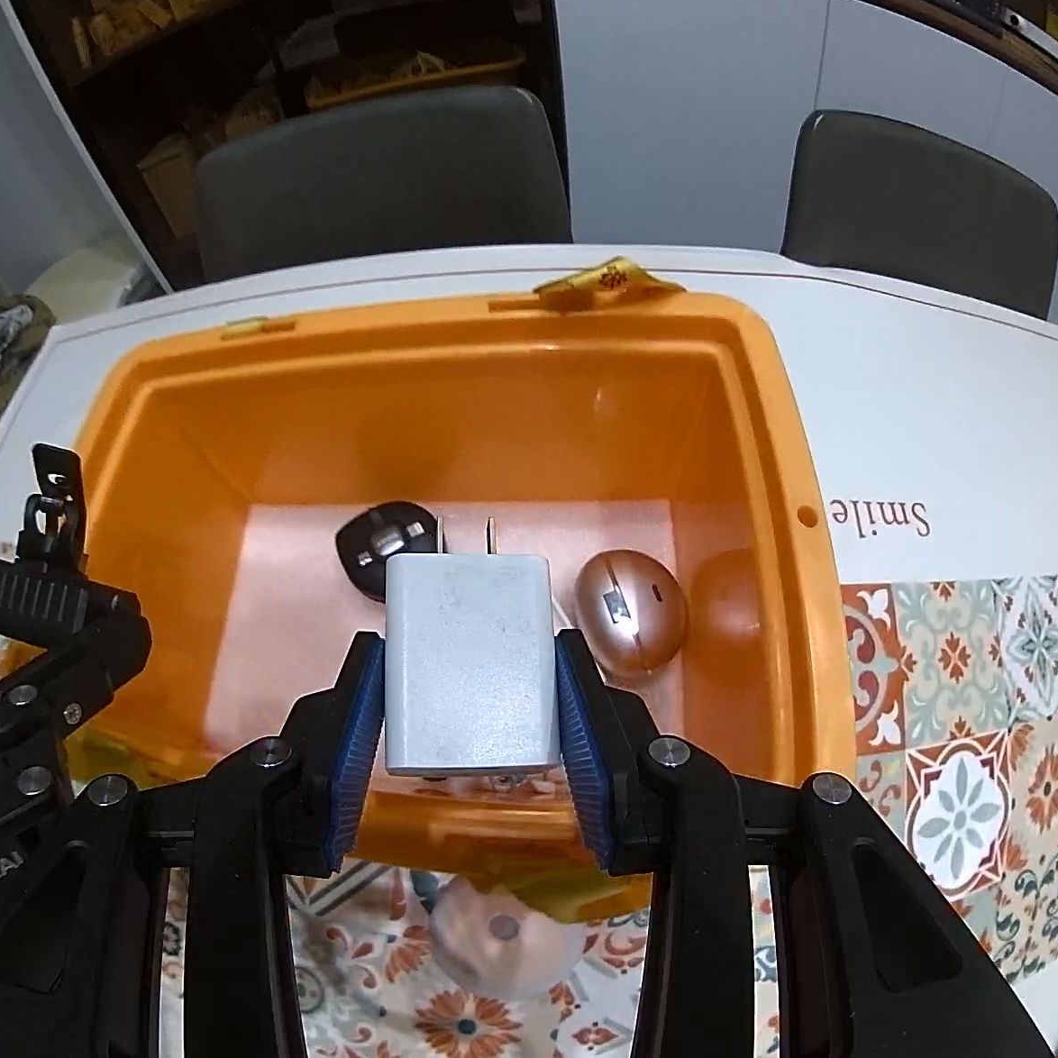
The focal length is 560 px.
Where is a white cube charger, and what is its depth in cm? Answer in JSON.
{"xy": [470, 694], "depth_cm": 10.8}
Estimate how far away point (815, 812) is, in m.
0.060
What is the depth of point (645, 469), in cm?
27.1
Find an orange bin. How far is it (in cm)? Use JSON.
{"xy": [646, 425], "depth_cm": 23.8}
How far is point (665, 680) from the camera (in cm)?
25.2
